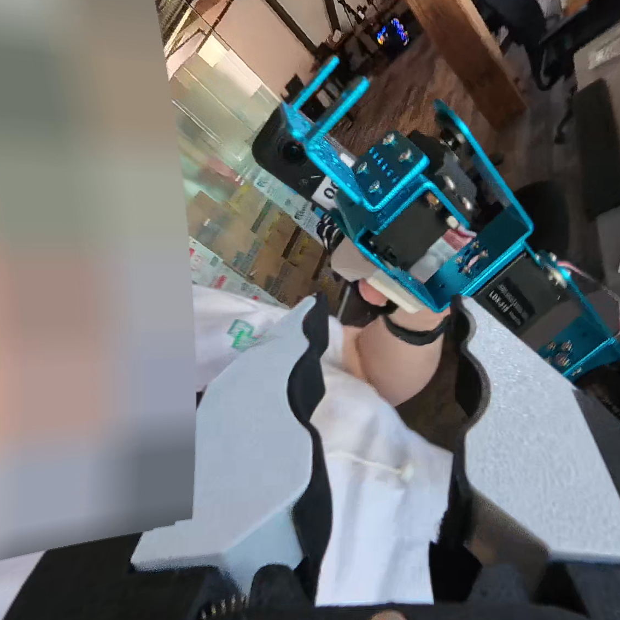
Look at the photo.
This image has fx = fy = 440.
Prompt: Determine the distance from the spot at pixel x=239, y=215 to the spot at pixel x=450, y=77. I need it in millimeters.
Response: 3243 millimeters

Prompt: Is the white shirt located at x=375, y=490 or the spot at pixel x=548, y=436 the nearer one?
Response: the spot at pixel x=548, y=436

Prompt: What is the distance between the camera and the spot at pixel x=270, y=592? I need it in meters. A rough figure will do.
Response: 0.06 meters

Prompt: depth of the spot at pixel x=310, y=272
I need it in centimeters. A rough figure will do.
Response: 339 centimeters

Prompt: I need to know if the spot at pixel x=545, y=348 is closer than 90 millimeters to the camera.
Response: no

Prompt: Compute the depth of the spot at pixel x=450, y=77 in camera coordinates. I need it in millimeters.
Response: 4798 millimeters

